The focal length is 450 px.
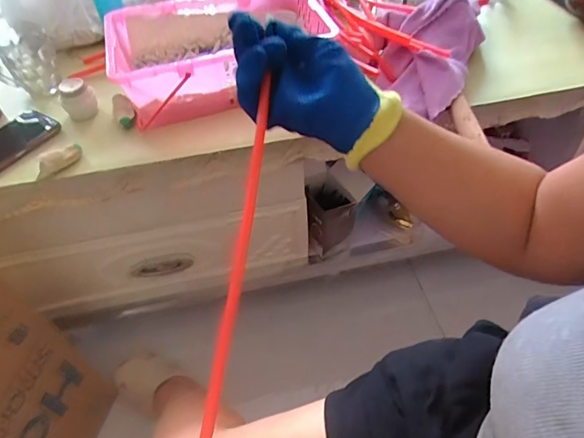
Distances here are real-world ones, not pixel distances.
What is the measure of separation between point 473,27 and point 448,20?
56mm

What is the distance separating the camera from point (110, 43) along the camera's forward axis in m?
0.654

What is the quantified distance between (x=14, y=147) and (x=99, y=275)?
25.8 cm

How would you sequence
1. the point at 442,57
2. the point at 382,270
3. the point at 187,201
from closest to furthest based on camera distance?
the point at 442,57
the point at 187,201
the point at 382,270

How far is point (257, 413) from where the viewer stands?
3.999 feet

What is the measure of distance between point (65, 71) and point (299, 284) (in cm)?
60.6

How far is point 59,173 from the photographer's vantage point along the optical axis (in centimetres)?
62.9

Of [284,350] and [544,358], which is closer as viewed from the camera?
[544,358]

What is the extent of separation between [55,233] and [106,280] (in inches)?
5.70

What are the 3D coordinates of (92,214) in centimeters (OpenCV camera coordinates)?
(-31.8, -0.7, 71.2)

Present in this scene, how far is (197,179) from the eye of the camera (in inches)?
26.55

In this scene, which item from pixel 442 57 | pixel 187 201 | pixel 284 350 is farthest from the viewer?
pixel 284 350

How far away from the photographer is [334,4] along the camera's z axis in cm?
74.9

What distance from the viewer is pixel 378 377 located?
1.514 ft

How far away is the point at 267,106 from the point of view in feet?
1.249

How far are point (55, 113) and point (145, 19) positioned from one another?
206mm

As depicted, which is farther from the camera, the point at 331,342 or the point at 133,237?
the point at 331,342

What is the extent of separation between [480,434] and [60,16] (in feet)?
2.937

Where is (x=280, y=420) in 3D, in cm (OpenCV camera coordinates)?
(-1.2, 20.9, 46.1)

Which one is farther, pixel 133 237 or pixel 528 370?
pixel 133 237

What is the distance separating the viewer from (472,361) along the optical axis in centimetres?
42.7

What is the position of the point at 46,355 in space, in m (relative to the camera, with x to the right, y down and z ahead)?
(-0.387, 0.215, 0.704)

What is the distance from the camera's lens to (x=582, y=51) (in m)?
0.777
